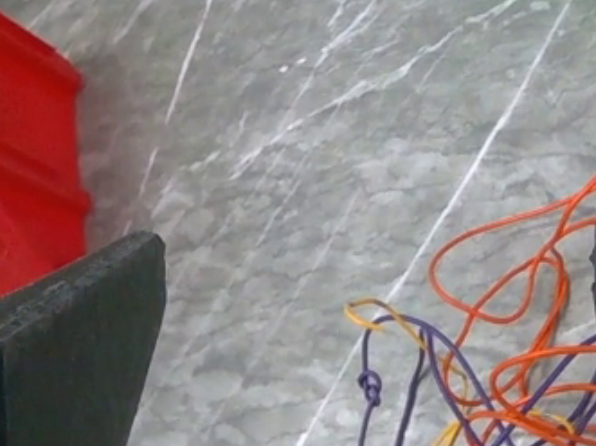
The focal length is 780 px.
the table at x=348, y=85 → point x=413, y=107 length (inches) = 1.6
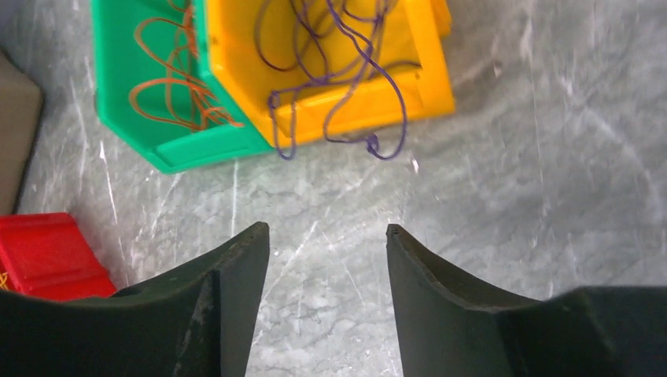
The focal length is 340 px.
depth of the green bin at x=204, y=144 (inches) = 9.8
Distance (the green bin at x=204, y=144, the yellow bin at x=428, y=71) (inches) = 6.6
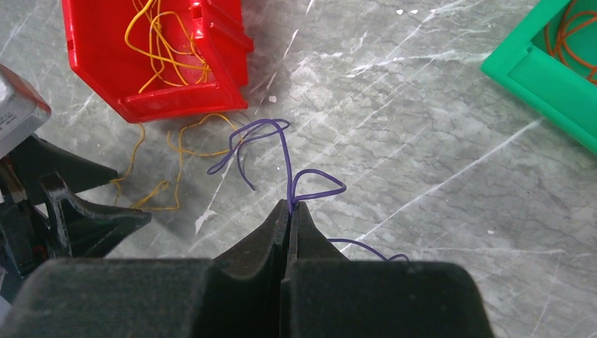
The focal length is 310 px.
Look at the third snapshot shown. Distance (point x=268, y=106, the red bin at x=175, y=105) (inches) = 3.0
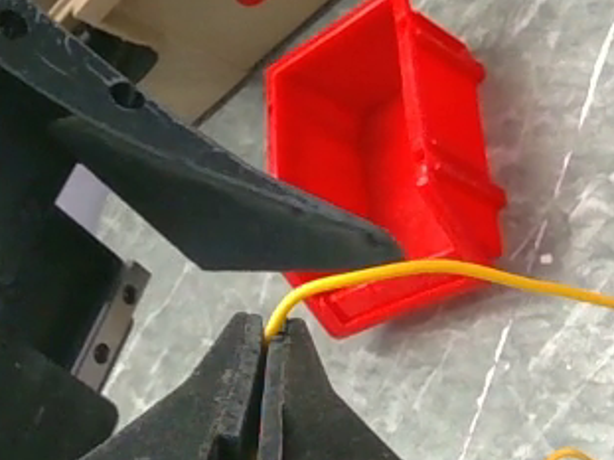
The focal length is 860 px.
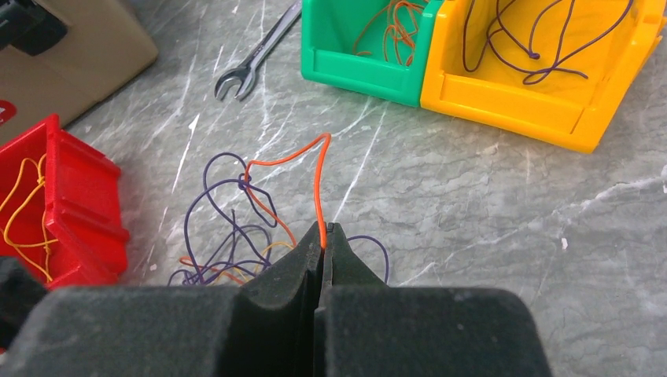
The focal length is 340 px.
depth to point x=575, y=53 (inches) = 10.8
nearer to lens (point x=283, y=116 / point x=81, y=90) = point x=283, y=116
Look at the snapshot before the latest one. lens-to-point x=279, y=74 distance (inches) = 22.1
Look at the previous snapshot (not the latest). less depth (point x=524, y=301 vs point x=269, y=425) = point x=269, y=425
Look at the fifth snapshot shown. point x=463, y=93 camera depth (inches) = 9.6
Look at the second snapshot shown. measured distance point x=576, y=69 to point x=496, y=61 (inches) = 1.6
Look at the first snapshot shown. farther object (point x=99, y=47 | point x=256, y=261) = point x=99, y=47
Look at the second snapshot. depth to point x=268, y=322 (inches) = 10.8
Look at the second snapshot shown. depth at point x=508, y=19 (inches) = 7.6
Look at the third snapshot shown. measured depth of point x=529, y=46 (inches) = 6.7
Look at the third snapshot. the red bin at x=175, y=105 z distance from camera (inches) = 10.1
